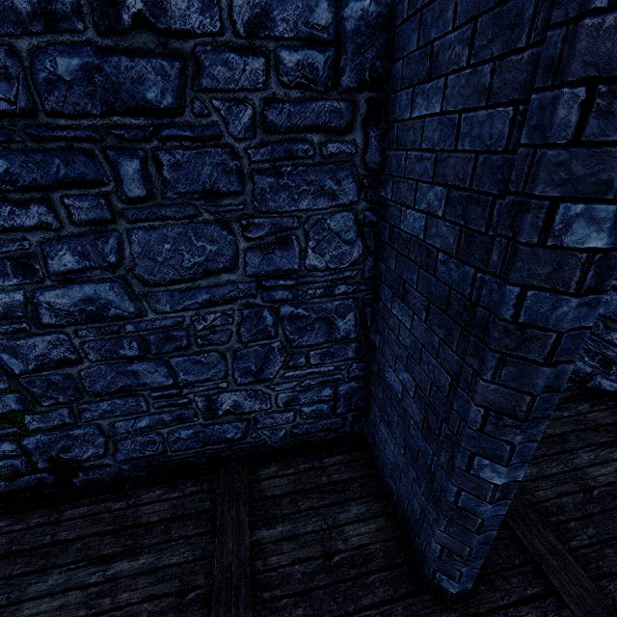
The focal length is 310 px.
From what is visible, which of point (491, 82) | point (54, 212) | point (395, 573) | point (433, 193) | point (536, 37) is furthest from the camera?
point (395, 573)

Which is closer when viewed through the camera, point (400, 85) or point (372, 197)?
point (400, 85)

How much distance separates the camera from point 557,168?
45.9 inches

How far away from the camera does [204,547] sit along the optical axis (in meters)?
3.12

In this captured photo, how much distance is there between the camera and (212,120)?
2.30 meters

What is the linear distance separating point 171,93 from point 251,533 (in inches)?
158

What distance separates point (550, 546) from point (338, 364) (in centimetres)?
266

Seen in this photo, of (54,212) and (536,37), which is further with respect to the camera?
(54,212)

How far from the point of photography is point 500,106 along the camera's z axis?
1386 millimetres

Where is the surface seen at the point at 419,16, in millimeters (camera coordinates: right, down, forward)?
(678, -1776, 1879)

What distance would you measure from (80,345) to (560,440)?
5753 mm

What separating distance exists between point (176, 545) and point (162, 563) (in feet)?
0.58

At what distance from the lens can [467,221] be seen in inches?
66.6

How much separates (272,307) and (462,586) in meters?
2.93

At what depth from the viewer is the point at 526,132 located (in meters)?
1.25

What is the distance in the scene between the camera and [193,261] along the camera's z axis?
9.01ft

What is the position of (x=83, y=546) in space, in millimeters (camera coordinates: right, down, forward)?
(-2314, 2443, 3172)

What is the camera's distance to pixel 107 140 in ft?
7.34

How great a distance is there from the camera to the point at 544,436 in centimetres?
413

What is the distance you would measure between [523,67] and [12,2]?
2.85m

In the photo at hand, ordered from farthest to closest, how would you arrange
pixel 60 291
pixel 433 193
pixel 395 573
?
pixel 395 573, pixel 60 291, pixel 433 193

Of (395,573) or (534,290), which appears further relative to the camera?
(395,573)

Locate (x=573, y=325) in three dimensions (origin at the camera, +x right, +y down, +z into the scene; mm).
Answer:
(1188, 76, 1385)
